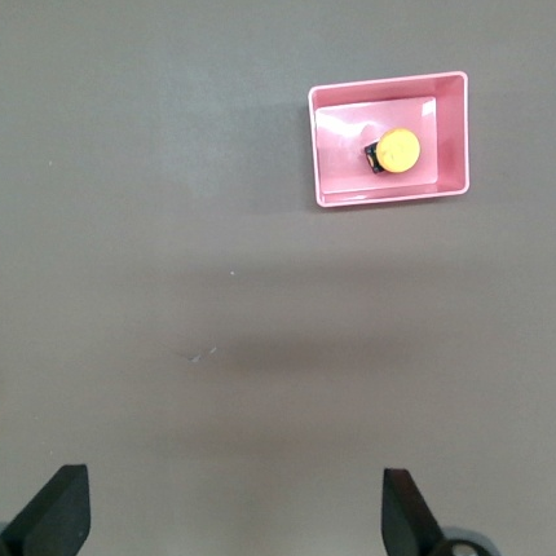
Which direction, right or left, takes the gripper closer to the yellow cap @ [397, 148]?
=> right
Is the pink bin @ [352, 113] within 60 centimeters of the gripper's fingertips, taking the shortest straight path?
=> yes
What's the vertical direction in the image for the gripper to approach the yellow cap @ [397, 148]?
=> up
